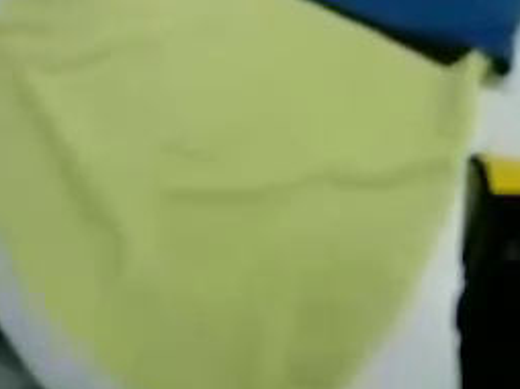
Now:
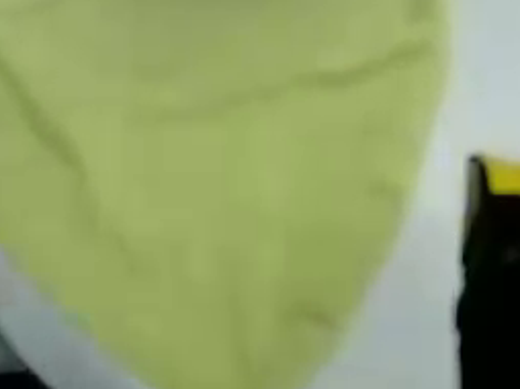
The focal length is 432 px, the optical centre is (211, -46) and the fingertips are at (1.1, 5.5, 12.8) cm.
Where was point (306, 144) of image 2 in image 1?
[328, 238]
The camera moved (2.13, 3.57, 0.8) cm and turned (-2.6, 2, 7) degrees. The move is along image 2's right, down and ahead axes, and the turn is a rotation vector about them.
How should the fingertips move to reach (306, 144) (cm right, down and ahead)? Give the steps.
Match in image 1: (328, 238)
Lens distortion: too large to triangulate
Estimated depth ≈ 15.7 cm
Right of the camera ≈ 3.8 cm
Down from the camera ≈ 7.5 cm
From the fingertips = (right, down, depth) - fingertips = (3.8, 7.5, 15.7) - (1.1, 5.5, 12.8) = (2.7, 2.0, 2.9) cm
Between the fingers? no
